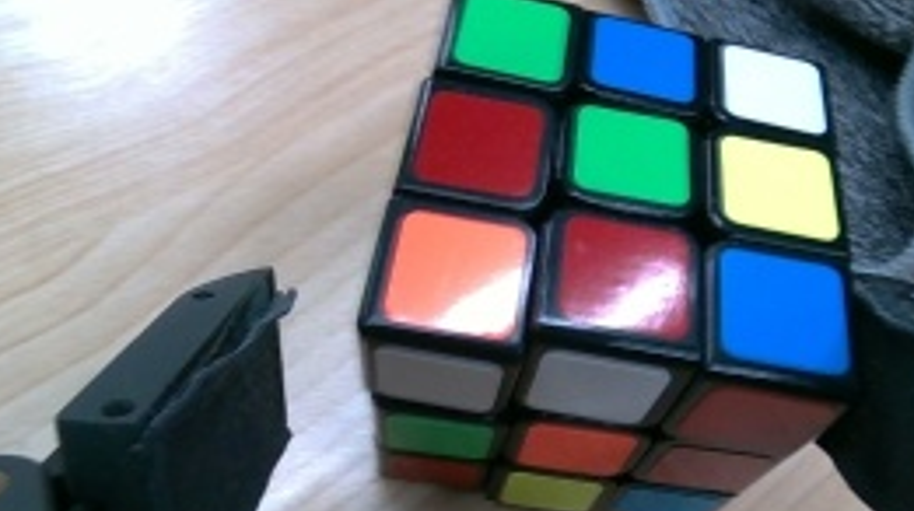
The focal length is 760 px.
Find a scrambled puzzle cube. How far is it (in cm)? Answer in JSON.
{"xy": [607, 330], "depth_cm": 7.3}
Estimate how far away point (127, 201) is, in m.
0.152
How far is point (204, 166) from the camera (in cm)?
15.8
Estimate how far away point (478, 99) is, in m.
0.085
